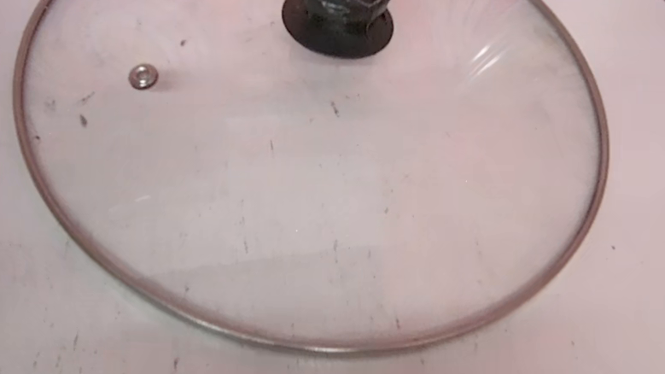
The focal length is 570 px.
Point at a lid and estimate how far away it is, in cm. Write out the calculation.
Pixel: (311, 113)
Endpoints: (18, 66), (603, 183)
Span in the image = sqrt((603 - 18)**2 + (183 - 66)**2) = 597 px
Real span ~ 24.3 cm
Depth = focal length * real span / span in the image = 570 * 24.3 / 597 = 23.2 cm
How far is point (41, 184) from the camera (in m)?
0.197
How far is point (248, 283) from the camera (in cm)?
18.9
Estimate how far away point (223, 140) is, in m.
0.220
